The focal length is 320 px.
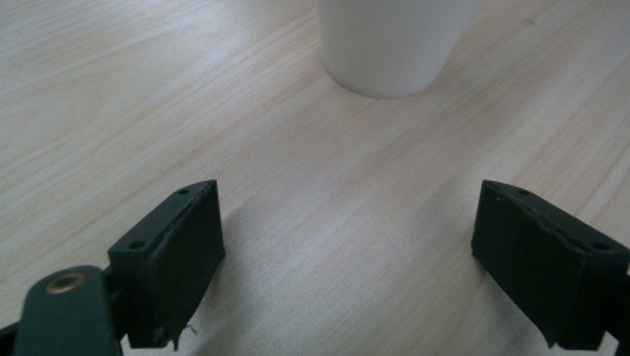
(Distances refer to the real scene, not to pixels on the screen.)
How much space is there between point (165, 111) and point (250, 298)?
0.09 meters

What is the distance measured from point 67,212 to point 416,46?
137mm

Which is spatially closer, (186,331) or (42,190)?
(186,331)

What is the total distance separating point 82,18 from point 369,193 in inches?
6.59

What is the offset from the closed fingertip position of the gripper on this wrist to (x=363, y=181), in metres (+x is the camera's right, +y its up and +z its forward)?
(0.008, 0.006, 0.003)

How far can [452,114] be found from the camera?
13.1 centimetres

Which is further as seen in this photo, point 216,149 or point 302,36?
point 302,36

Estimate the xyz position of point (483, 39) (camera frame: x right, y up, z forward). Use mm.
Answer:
(81, 67, 154)

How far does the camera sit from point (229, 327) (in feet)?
0.30

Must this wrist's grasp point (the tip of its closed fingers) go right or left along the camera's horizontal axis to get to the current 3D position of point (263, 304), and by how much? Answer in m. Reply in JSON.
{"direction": "left", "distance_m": 0.025}

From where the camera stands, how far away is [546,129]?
0.414 ft

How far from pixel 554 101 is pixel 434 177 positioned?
0.222ft

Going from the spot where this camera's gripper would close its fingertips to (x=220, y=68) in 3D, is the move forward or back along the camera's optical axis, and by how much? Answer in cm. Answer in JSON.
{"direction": "forward", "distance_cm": 3.2}

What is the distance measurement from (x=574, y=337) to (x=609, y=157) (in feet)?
0.30

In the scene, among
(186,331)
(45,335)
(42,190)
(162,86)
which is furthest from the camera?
(162,86)

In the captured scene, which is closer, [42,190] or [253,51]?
[42,190]

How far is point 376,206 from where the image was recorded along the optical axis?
11.1 cm

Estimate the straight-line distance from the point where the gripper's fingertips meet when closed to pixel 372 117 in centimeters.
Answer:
3.9

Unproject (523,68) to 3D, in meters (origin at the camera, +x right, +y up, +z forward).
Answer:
(0.094, 0.049, 0.144)

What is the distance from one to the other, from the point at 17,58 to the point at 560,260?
8.50 inches

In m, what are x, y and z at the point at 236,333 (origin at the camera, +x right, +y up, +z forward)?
(-0.022, -0.044, 0.092)

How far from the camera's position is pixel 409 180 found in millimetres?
116

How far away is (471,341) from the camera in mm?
89

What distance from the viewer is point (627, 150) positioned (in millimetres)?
120

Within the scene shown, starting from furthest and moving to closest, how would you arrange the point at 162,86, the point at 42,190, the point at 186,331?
the point at 162,86 > the point at 42,190 > the point at 186,331

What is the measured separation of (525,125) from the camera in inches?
5.03

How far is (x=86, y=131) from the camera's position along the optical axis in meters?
0.13
